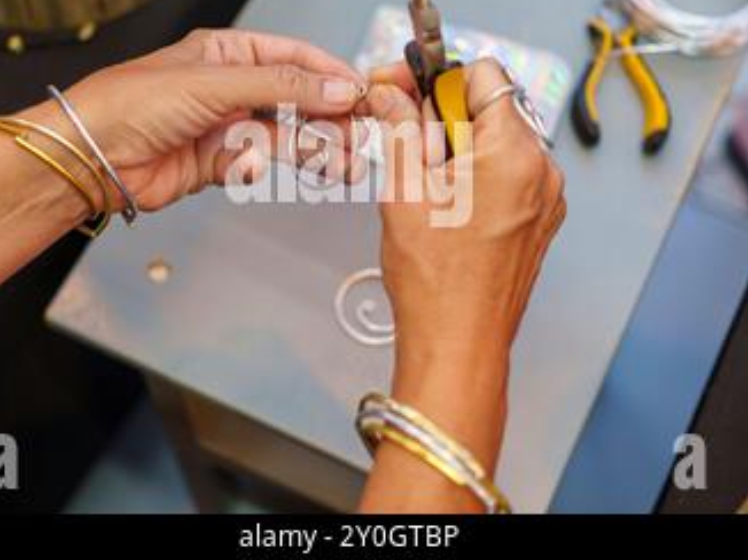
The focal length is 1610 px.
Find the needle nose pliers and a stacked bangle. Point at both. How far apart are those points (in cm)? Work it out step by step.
Needle nose pliers: at (639, 76), depth ≈ 80.5 cm
Stacked bangle: at (425, 446), depth ≈ 56.7 cm
Offset in the image plane ≈ 18.9 cm
Depth offset = 80.5 - 56.7 = 23.8 cm
Distance = √(offset in the image plane² + depth offset²) = √(18.9² + 23.8²) = 30.4 cm
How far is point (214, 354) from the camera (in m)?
0.76
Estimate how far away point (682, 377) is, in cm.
108.1
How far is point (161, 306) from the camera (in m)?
0.77
